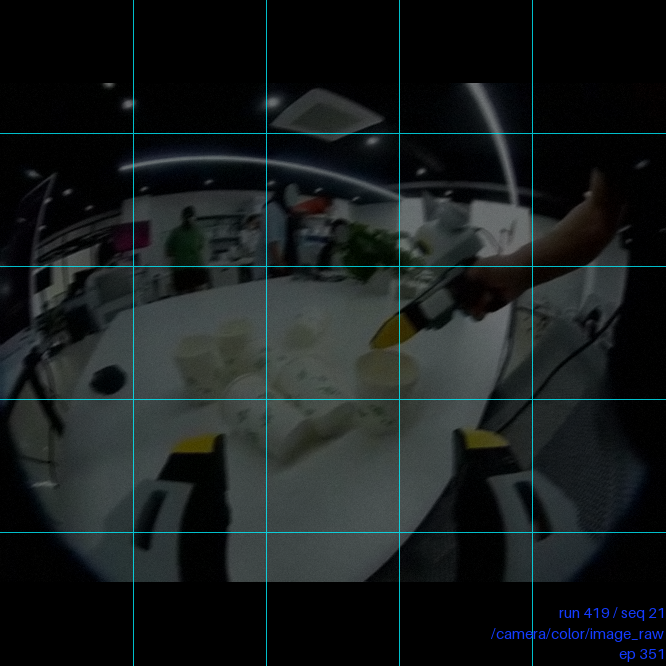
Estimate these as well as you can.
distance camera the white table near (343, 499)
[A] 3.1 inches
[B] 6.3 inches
B
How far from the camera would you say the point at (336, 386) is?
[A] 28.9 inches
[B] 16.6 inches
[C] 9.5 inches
C
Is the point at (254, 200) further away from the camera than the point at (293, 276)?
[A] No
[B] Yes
B
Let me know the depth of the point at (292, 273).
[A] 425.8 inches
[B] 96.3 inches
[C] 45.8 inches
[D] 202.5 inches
C
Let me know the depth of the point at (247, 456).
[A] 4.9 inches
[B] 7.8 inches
B
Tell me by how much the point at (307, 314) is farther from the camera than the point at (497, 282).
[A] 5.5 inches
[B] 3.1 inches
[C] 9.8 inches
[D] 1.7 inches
C
